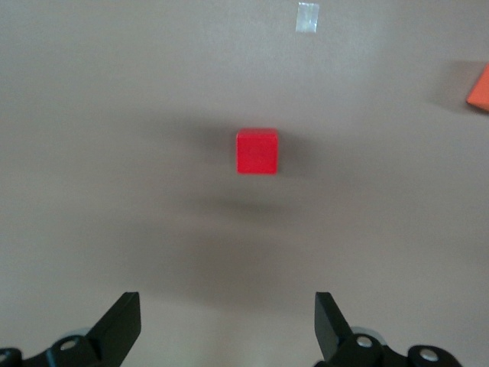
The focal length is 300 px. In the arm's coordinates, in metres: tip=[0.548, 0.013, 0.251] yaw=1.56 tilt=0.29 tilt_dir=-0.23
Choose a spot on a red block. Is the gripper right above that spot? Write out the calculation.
Red block: pixel (257, 144)
Spot straight below the gripper: (249, 173)
Offset right in the picture ≈ 0.010 m
Offset up in the picture ≈ 0.035 m
Picture right, in the arm's axes = (cos(yaw), sin(yaw)) = (cos(1.56), sin(1.56)) = (0.011, 1.000)
Picture up, in the arm's axes = (-sin(yaw), cos(yaw)) = (-1.000, 0.011)
Move = offset right × picture right + offset up × picture up = 0.010 × (0.011, 1.000) + 0.035 × (-1.000, 0.011) = (-0.035, 0.010) m
Target = tip + move = (0.548, 0.013) + (-0.035, 0.010) = (0.513, 0.023) m
Distance to move = √((-0.035)² + 0.010²) = 0.036 m
Lined up (within 0.02 m)? 0.036 ≥ 0.02, so no
